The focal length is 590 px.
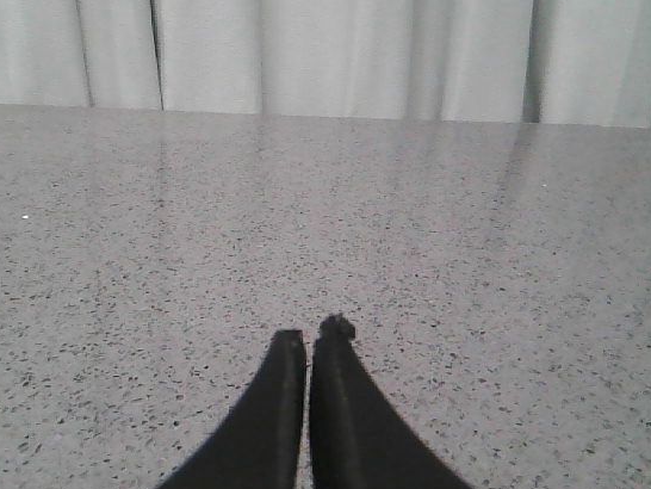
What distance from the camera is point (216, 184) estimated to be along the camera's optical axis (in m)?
0.440

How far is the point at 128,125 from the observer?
0.549 meters

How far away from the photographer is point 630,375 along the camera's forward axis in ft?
0.889

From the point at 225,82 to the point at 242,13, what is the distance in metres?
0.070

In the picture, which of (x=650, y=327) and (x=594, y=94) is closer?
(x=650, y=327)

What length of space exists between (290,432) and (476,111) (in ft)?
2.011

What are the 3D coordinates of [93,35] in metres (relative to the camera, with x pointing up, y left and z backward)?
(0.203, 0.225, -0.557)

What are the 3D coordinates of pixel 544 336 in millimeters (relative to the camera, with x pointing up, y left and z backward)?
(-44, -106, -293)

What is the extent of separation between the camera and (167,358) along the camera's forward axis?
0.257m

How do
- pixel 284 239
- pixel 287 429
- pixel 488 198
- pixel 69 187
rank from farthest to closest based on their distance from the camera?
pixel 488 198
pixel 69 187
pixel 284 239
pixel 287 429

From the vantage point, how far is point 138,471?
0.205 m

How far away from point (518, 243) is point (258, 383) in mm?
320

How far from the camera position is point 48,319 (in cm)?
27.7

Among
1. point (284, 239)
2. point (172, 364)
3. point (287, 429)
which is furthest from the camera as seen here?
point (284, 239)

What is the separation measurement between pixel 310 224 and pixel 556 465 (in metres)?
0.212

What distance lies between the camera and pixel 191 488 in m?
0.066

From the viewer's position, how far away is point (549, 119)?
26.07 inches

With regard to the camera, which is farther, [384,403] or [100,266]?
[100,266]

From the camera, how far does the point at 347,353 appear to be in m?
0.103

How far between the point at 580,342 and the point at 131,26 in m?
0.479

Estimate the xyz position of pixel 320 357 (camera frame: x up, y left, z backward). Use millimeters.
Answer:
(-19, 1, -101)

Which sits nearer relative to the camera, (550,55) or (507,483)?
(507,483)

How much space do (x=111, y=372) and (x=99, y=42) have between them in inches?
16.66
